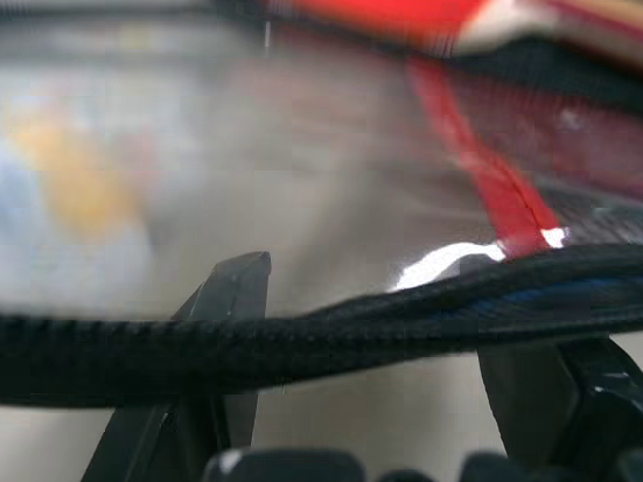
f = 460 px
Input: I want to know how far pixel (172,356) is from the camera.
Output: Roughly 73 millimeters
Input: Depth of pixel (507,367) from the viewer?
Output: Roughly 78 millimeters
Input: How far are pixel (172,356) and pixel (600,455) from each other?
Output: Roughly 65 millimeters
Input: What's the camera depth reading for pixel (221,438)?
Output: Roughly 77 millimeters
Input: Tell me the distance from the viewpoint to pixel (535,459).
Output: Roughly 74 millimeters
Input: How far off is pixel (535,459) from pixel (507,367)?
Output: Roughly 15 millimeters
Input: Tell me how far into the scene pixel (547,392) sits, measured from the camera.
Output: Roughly 69 millimeters
Input: How far does the camera sit from pixel (571,371)?
Output: Roughly 65 millimeters
